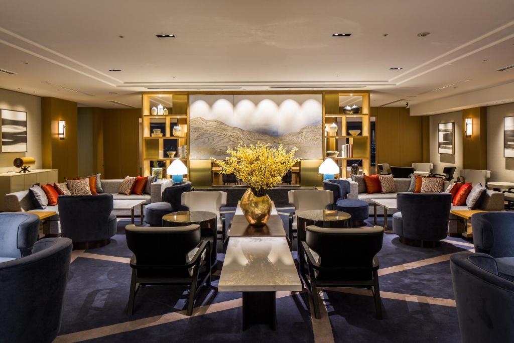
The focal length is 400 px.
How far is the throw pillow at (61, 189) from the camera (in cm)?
759.8
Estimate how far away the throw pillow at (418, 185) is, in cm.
808.6
